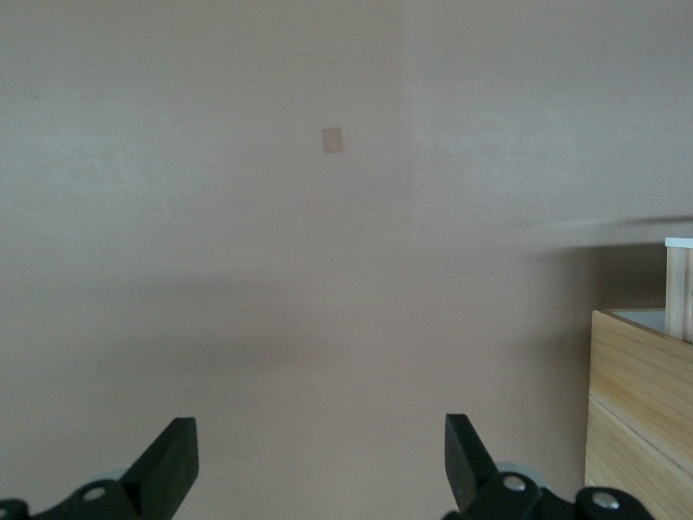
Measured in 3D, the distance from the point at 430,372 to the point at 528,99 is 36.4 centimetres.
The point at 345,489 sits 58.2 centimetres from the camera.
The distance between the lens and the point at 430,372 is 55.5 centimetres.
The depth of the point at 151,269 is 54.4 centimetres.
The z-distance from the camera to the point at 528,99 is 50.5 centimetres.
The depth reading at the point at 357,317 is 54.7 centimetres.
